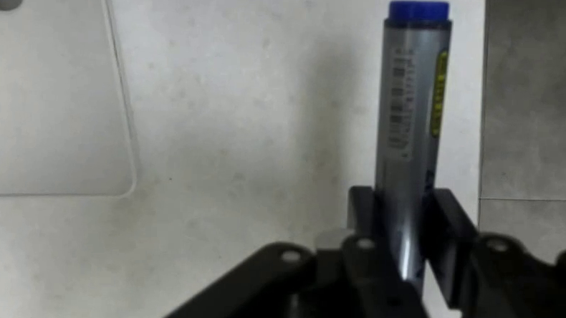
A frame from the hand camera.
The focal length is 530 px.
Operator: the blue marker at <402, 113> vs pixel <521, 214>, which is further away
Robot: Pixel <521, 214> is the more distant one.
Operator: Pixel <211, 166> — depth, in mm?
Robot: Around 238 mm.
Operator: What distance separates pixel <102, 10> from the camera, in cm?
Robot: 22.8 cm, roughly.
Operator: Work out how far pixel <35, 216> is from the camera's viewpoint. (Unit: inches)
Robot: 10.6 in from the camera.
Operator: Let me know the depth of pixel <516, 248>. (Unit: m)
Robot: 0.125 m.
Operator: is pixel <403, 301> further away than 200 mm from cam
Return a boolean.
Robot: False
